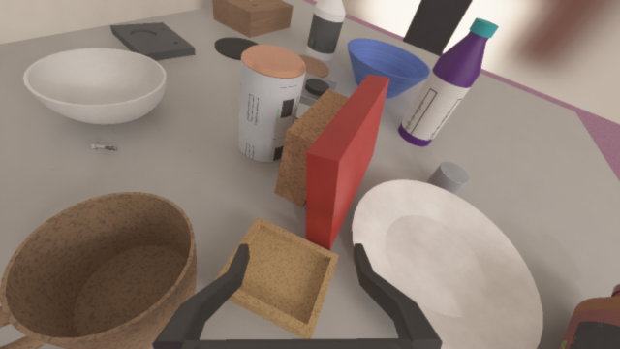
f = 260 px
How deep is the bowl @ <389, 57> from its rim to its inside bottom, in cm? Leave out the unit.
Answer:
5.6
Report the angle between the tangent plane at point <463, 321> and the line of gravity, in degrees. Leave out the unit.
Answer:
69
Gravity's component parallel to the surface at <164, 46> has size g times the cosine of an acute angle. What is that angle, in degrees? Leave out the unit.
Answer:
89
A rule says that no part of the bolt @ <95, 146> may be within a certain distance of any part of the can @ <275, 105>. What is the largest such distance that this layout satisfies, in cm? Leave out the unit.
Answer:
13.1
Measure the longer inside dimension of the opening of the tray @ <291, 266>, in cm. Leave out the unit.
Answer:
7.5
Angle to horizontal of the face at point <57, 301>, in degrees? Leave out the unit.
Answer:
85
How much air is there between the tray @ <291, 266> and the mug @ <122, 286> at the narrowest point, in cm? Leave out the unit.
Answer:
1.2
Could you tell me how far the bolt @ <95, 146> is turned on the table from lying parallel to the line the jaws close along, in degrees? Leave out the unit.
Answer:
1
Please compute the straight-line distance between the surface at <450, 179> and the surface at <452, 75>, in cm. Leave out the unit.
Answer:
14.3
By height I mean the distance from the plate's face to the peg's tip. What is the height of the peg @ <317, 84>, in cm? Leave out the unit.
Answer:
0.9
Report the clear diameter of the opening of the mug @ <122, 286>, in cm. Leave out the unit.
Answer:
8.5
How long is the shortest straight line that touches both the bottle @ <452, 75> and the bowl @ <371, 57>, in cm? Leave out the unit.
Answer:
4.9
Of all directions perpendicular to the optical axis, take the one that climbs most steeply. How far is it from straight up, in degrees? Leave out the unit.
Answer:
45
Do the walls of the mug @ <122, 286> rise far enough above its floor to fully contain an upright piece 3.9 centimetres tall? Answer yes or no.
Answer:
Yes
